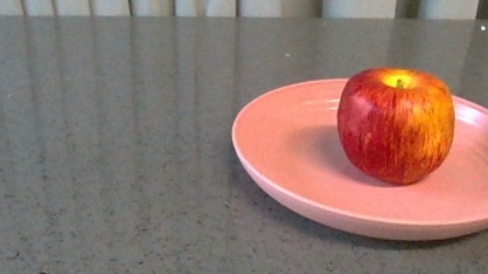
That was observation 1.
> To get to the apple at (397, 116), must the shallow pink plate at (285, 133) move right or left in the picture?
right
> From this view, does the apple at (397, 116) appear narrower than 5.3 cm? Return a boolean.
False
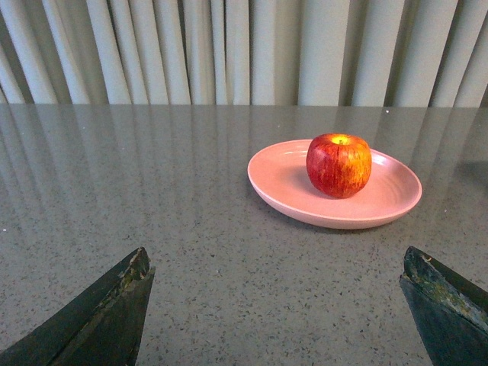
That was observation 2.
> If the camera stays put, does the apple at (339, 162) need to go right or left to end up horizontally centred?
left
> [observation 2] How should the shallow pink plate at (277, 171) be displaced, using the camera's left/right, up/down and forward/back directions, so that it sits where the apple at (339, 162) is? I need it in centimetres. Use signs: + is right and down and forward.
+5.5, -0.5, -8.5
